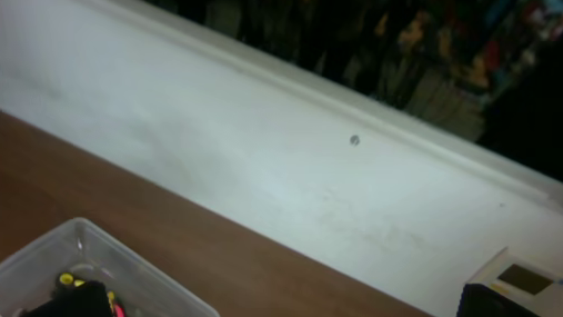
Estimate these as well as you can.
Q: What's the distance from my viewpoint to pixel (61,125) (centimetres)? Answer in JSON.
A: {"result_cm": 87.5}
Q: Which object has the greater depth, pixel (315,276) or pixel (282,41)? Answer in JSON.
A: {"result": "pixel (315,276)"}
Q: Next: pixel (354,111) or pixel (7,70), which is closer to the camera? Answer in JSON.
A: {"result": "pixel (354,111)"}
Q: Which of pixel (263,49) and pixel (190,209) is the camera farther from? Answer in JSON.
A: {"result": "pixel (190,209)"}
Q: What's the as-the-crow-flies distance from pixel (282,41) to pixel (190,209) (centimetres)? Answer in JSON.
A: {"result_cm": 44.3}
Q: What is the true 3D distance from pixel (315,276) to pixel (7,70) (centimetres)? Answer in JSON.
A: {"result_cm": 85.2}
